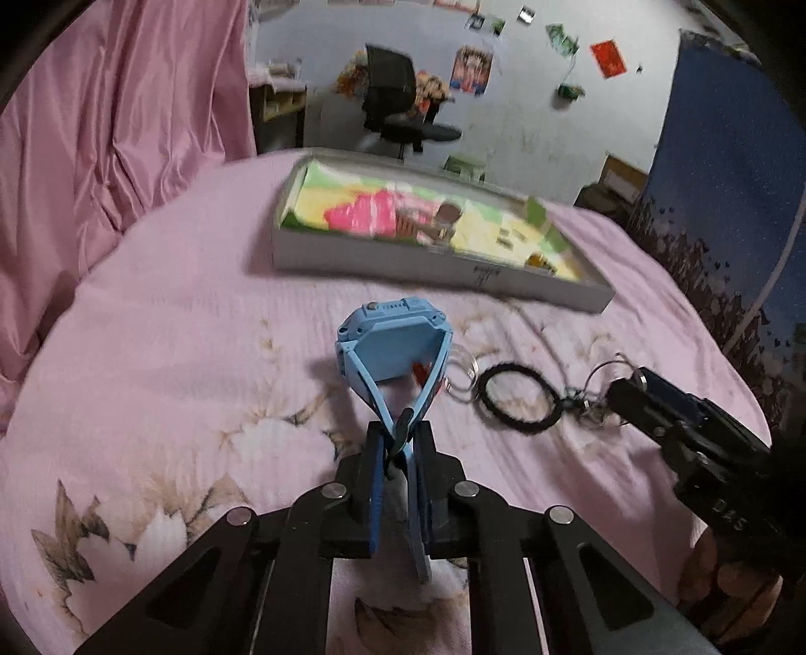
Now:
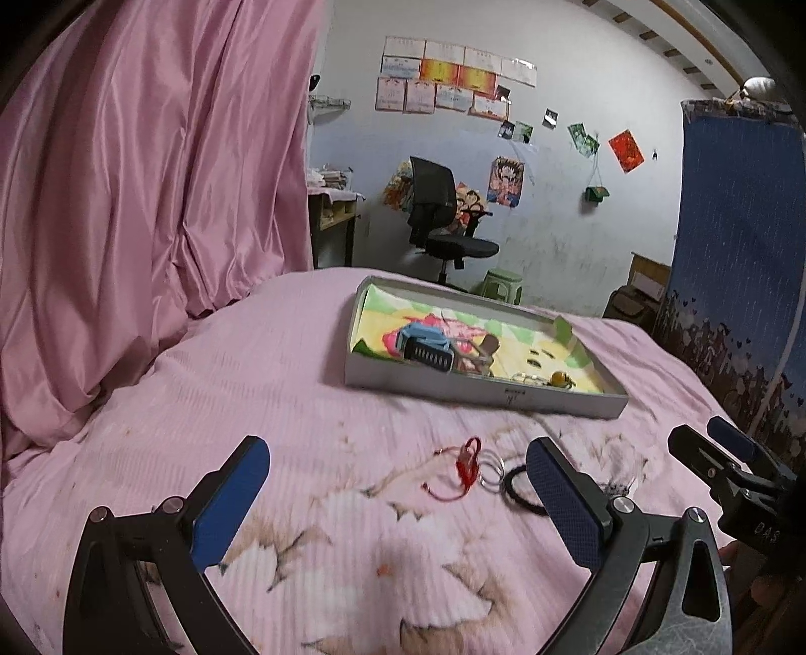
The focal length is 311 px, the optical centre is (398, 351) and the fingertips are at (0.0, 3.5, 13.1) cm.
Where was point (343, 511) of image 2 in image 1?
[261, 451]
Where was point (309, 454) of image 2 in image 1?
[222, 371]
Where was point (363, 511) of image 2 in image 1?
[288, 448]
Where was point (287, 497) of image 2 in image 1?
[191, 438]
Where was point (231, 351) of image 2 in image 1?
[149, 256]
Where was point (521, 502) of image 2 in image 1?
[499, 415]
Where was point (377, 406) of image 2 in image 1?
[311, 295]
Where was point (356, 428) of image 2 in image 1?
[284, 327]
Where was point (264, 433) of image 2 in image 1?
[170, 350]
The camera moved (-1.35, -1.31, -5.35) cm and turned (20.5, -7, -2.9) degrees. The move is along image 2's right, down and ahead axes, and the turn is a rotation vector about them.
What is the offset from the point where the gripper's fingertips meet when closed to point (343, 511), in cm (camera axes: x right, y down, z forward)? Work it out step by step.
In image 1: (261, 451)
Lens distortion: too large to triangulate
Depth ≈ 14.2 cm
Right of the camera ≈ -2.8 cm
Down from the camera ≈ 8.2 cm
Offset = (right, down, depth) - fingertips = (-2.8, 8.2, 14.2) - (0.0, 3.5, 13.1) = (-2.8, 4.7, 1.1) cm
Between the fingers? no
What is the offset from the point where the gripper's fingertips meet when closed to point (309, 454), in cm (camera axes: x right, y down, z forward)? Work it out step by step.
In image 1: (222, 371)
Lens distortion: too large to triangulate
Depth ≈ 18.0 cm
Right of the camera ≈ -5.5 cm
Down from the camera ≈ 6.4 cm
Offset = (right, down, depth) - fingertips = (-5.5, 6.4, 18.0) - (0.0, 3.5, 13.1) = (-5.5, 2.9, 4.9) cm
Between the fingers? no
